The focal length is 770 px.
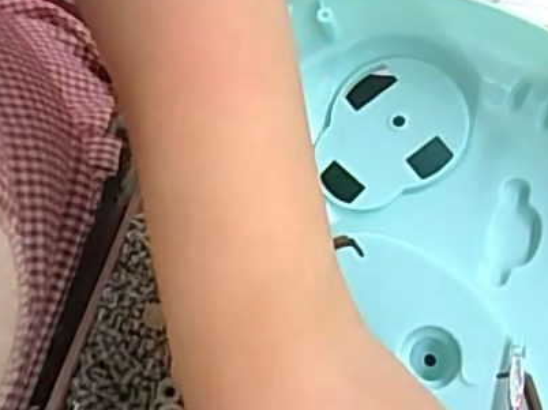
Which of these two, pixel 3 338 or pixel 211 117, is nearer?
pixel 211 117

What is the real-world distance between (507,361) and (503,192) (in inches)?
2.49

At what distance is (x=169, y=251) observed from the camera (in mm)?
211

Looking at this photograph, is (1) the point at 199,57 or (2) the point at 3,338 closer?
(1) the point at 199,57

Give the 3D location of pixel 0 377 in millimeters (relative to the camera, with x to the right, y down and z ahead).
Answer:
(-85, 54, 261)

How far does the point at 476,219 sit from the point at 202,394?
12.9 centimetres

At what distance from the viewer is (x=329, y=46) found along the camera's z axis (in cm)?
29.7

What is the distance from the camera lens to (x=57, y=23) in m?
0.408

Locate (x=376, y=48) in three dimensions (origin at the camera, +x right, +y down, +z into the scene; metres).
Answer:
(0.041, -0.062, 0.297)

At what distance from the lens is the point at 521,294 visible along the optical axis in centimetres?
27.3

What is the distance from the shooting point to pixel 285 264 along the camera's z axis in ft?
0.680

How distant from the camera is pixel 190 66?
211mm

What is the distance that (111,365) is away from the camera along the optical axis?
1.086ft

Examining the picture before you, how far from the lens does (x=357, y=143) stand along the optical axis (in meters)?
0.296

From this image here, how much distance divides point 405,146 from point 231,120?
0.102 metres

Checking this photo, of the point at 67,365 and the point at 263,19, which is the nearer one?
the point at 263,19

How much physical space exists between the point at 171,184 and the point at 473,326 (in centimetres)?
12.5

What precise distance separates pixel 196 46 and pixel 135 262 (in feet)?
0.483

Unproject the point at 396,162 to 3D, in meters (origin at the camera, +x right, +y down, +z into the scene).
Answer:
(0.047, -0.016, 0.292)

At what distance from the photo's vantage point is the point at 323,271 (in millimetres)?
215

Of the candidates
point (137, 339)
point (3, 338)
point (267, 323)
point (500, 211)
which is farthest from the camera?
point (137, 339)

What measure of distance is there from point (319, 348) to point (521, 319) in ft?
0.324

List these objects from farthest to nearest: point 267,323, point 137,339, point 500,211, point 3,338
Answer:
point 137,339
point 500,211
point 3,338
point 267,323
